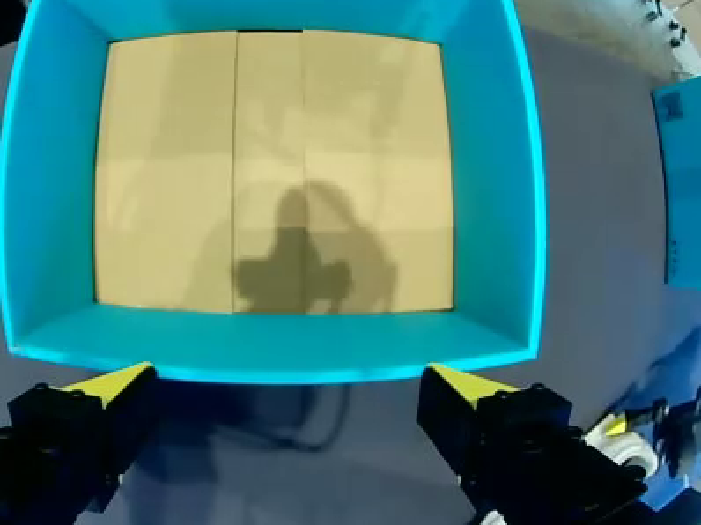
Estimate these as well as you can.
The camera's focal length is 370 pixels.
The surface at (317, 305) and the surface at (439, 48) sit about 29.2 centimetres from each other.
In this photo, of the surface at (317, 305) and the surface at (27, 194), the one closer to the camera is the surface at (27, 194).
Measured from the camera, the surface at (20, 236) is 18.6 centimetres away.
